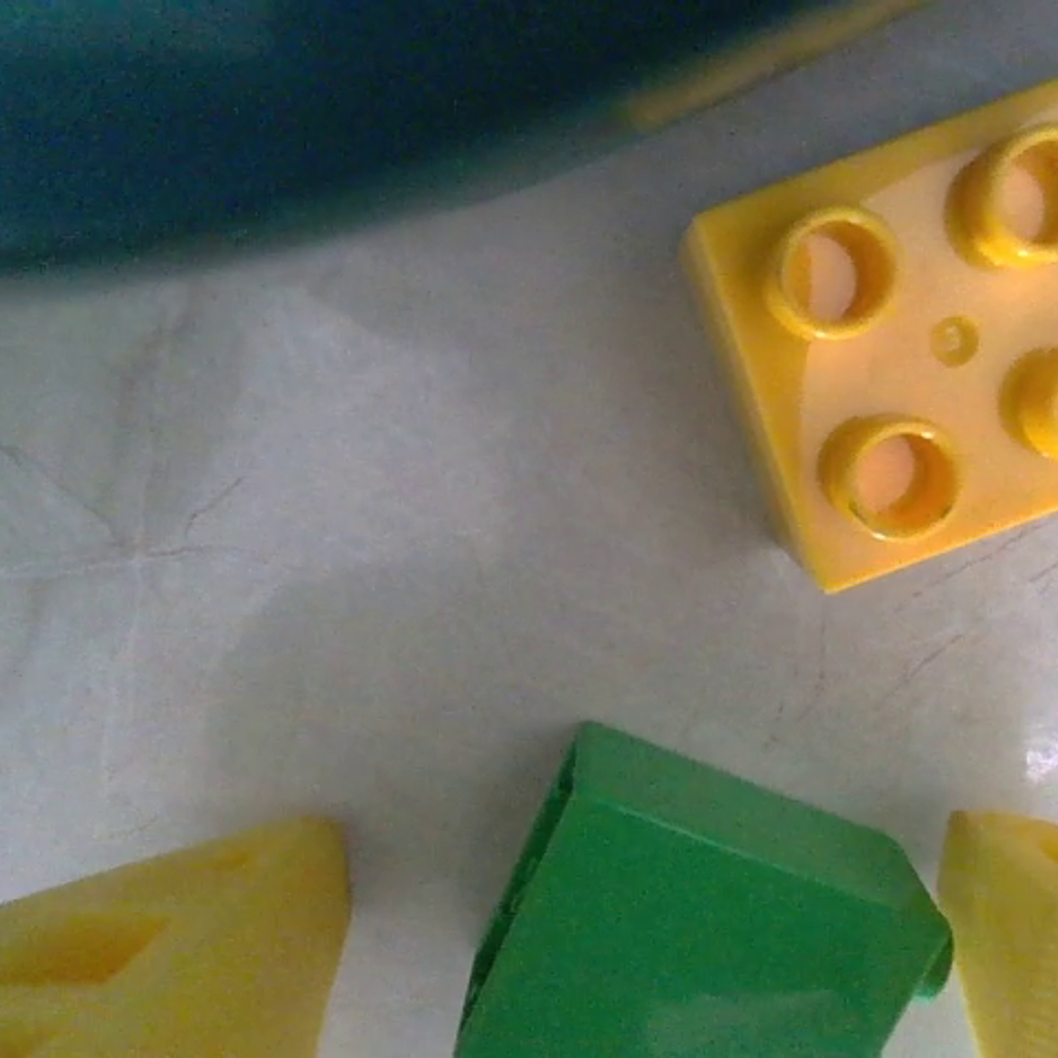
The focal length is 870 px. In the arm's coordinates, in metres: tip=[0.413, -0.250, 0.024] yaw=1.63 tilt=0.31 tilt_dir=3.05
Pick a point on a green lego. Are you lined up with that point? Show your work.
Green lego: pixel (688, 913)
Spot straight below the gripper: (642, 859)
Gap right in the image ≈ 0.003 m
Gap up in the image ≈ 0.002 m
Image right, in the arm's axes = (cos(yaw), sin(yaw)) = (cos(1.63), sin(1.63)) = (-0.059, 0.998)
Image up, in the arm's axes = (-sin(yaw), cos(yaw)) = (-0.998, -0.059)
Move = gap right × image right + gap up × image up = 0.003 × (-0.059, 0.998) + 0.002 × (-0.998, -0.059) = (-0.002, 0.003) m
Target = tip + move = (0.413, -0.250) + (-0.002, 0.003) = (0.411, -0.247) m
Length of the move = √((-0.002)² + 0.003²) = 0.004 m
Lined up (within 0.02 m)? 0.004 < 0.02, so yes
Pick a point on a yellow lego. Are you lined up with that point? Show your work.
Yellow lego: pixel (1037, 303)
Spot straight below the gripper: (642, 859)
Gap right in the image ≈ 0.029 m
Gap up in the image ≈ 0.056 m
Image right, in the arm's axes = (cos(yaw), sin(yaw)) = (cos(1.63), sin(1.63)) = (-0.059, 0.998)
Image up, in the arm's axes = (-sin(yaw), cos(yaw)) = (-0.998, -0.059)
Move = gap right × image right + gap up × image up = 0.029 × (-0.059, 0.998) + 0.056 × (-0.998, -0.059) = (-0.058, 0.026) m
Target = tip + move = (0.413, -0.250) + (-0.058, 0.026) = (0.355, -0.224) m
Length of the move = √((-0.058)² + 0.026²) = 0.064 m
Lined up (within 0.02 m)? 0.064 ≥ 0.02, so no
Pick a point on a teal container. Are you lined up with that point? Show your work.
Teal container: pixel (115, 126)
Spot straight below the gripper: (642, 859)
Gap right in the image ≈ -0.048 m
Gap up in the image ≈ 0.074 m
Image right, in the arm's axes = (cos(yaw), sin(yaw)) = (cos(1.63), sin(1.63)) = (-0.059, 0.998)
Image up, in the arm's axes = (-sin(yaw), cos(yaw)) = (-0.998, -0.059)
Move = gap right × image right + gap up × image up = -0.048 × (-0.059, 0.998) + 0.074 × (-0.998, -0.059) = (-0.071, -0.052) m
Target = tip + move = (0.413, -0.250) + (-0.071, -0.052) = (0.342, -0.302) m
Length of the move = √((-0.071)² + (-0.052)²) = 0.088 m
Lined up (within 0.02 m)? 0.088 ≥ 0.02, so no
